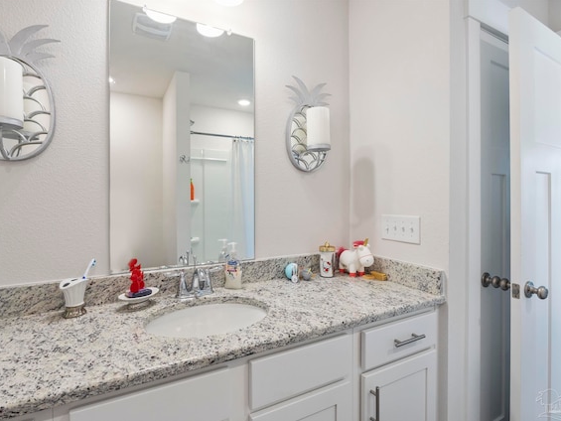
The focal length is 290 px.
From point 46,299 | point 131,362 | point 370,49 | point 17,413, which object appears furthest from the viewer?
point 370,49

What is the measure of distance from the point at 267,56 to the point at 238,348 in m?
1.32

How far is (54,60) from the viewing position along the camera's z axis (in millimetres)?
1013

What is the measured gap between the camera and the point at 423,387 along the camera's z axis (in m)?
1.15

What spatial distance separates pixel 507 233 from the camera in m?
1.46

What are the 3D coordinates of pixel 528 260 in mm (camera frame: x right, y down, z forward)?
(957, 194, 1145)

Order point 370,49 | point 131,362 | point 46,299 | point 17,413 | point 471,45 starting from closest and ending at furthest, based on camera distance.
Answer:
point 17,413, point 131,362, point 46,299, point 471,45, point 370,49

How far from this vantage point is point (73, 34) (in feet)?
3.42

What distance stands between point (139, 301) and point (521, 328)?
142 centimetres

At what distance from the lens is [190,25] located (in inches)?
49.6

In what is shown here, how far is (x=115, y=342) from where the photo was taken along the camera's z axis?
78 centimetres

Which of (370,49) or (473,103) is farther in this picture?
(370,49)

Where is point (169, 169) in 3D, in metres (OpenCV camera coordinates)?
(-0.47, -0.17, 1.21)

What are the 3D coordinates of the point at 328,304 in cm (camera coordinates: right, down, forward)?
(18, 35, 109)

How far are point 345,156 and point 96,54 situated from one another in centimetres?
124

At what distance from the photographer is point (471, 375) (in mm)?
1242

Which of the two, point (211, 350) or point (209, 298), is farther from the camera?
point (209, 298)

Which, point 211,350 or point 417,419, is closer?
point 211,350

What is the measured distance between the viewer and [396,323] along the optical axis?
3.51 feet

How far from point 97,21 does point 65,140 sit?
0.47m

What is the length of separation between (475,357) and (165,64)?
5.97 feet

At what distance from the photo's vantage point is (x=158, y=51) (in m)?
1.20

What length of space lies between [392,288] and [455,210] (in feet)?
1.36
